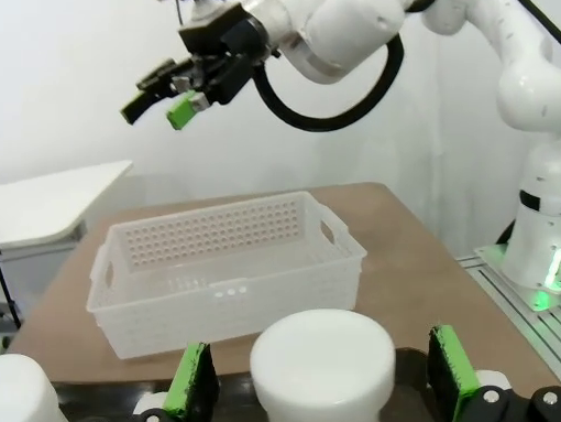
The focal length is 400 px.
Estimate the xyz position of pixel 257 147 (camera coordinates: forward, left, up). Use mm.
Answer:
(1317, 76, 213)

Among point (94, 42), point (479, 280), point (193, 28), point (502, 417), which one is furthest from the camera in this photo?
point (94, 42)

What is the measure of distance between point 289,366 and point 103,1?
1.376 m

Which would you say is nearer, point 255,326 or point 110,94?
point 255,326

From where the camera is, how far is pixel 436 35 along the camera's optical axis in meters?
1.168

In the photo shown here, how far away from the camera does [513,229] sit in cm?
70.1

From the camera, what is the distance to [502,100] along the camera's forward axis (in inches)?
20.86

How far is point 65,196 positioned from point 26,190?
0.867 feet

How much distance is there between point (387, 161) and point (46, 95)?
124.1 centimetres

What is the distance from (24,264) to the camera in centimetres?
148.9

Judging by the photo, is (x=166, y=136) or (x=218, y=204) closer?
(x=218, y=204)

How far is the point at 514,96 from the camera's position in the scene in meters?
0.504

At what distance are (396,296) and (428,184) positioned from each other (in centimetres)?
103.7

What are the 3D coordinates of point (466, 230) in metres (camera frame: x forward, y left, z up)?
(1.438, -0.727, -0.072)

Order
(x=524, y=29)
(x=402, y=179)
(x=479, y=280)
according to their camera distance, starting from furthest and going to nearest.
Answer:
1. (x=402, y=179)
2. (x=479, y=280)
3. (x=524, y=29)

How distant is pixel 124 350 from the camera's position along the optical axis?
374mm

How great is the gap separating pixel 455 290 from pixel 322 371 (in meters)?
0.385

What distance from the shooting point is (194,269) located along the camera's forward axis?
0.535 m

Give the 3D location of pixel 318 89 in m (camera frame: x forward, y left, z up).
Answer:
(1.251, -0.120, 0.394)

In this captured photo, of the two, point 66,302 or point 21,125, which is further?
point 21,125

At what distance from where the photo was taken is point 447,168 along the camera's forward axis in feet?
4.416

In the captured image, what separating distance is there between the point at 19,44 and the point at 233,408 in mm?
1459

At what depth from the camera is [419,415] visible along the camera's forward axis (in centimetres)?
28.0
